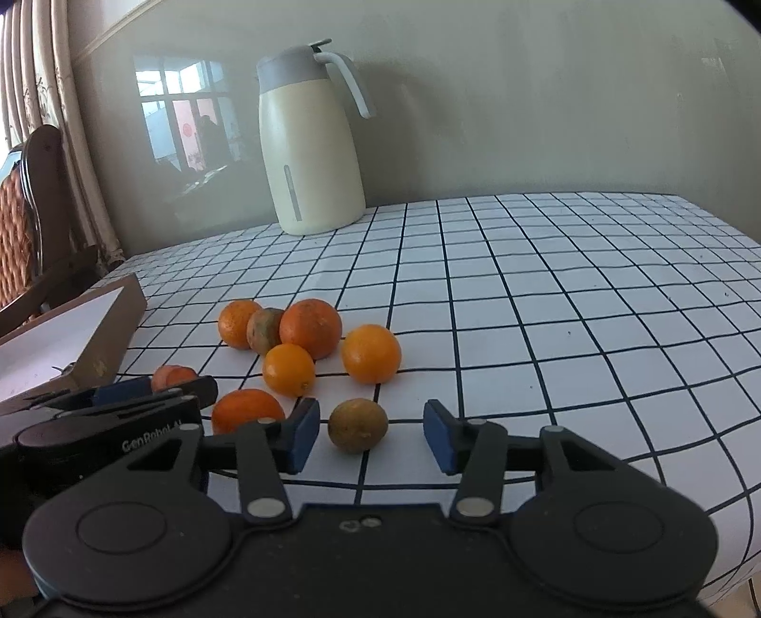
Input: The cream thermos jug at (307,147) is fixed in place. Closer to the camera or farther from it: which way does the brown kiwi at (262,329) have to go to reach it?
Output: farther
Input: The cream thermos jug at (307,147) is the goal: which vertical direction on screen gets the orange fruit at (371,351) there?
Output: up
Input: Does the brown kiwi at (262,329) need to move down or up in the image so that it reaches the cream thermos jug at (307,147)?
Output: up
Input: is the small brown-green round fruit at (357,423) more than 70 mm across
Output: nope
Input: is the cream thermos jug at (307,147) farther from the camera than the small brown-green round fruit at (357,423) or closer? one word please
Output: farther
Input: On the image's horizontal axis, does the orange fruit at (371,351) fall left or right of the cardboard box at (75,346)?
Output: right
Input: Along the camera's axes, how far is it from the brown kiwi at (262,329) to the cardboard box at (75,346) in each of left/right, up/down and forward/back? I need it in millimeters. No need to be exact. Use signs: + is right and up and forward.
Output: (-296, -25, 92)
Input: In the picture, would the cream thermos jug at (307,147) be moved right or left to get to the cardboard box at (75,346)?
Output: left
